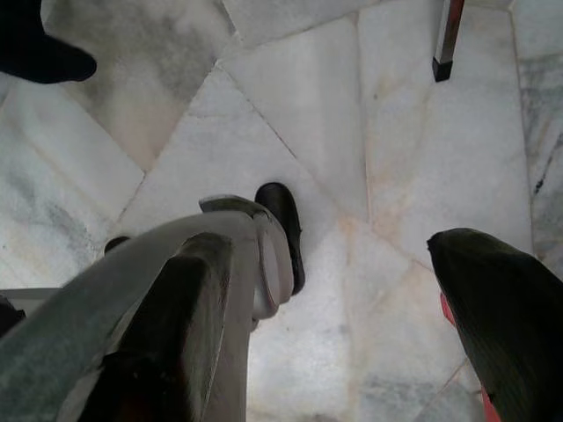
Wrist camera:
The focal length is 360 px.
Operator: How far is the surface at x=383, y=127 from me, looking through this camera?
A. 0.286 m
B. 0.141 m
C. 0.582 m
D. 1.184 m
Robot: C
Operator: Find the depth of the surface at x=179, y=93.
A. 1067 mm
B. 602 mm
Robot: B
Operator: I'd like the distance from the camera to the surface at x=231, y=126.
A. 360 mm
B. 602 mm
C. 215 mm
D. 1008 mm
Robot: B
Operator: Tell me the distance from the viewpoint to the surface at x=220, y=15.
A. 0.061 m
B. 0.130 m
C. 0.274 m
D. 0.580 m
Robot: D
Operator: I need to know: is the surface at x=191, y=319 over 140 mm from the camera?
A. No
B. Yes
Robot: A
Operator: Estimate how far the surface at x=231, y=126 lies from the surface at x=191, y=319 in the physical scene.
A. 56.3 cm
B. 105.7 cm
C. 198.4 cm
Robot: A
